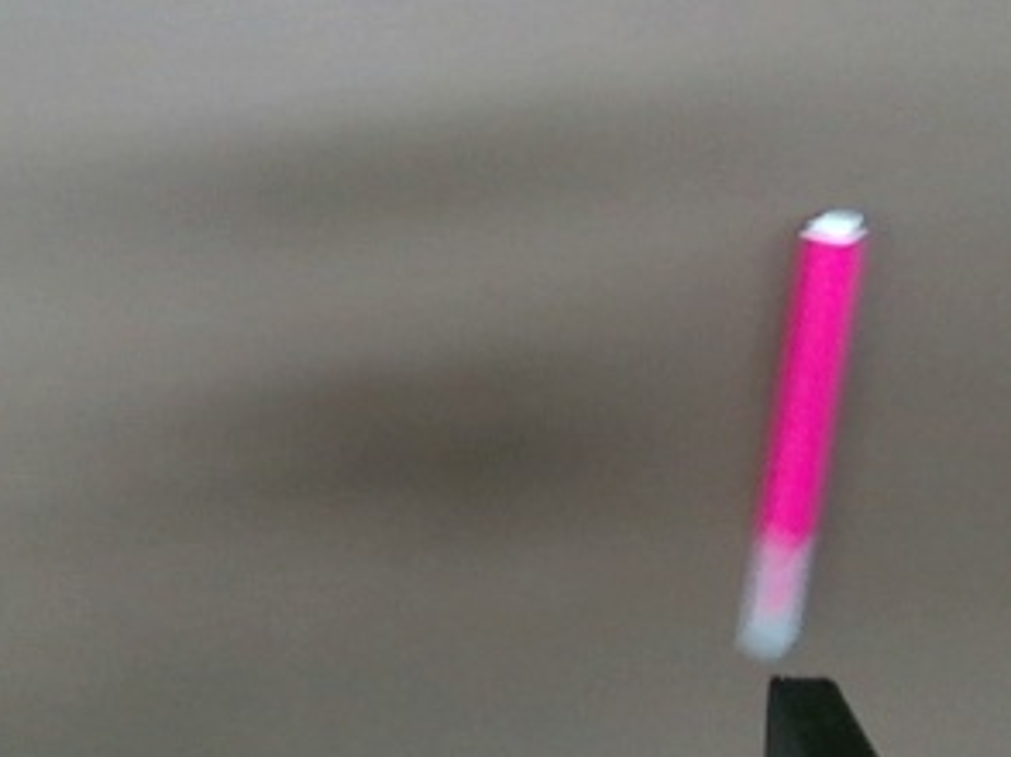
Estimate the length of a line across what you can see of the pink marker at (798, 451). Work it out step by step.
Actual span ≈ 14.1 cm
Edge pixels: (765, 659), (838, 211)
Span in the image = √((838 - 765)² + (659 - 211)²) = 454 px
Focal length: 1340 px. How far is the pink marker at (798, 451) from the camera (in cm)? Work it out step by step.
Depth = focal length × actual span / span in the image = 1340 × 14.1 / 454 = 41.6 cm
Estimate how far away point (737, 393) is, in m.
0.39
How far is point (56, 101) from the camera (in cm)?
36.2
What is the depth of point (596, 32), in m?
0.37
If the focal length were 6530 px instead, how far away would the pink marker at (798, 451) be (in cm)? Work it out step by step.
Depth = focal length × actual span / span in the image = 6530 × 14.1 / 454 = 202.8 cm
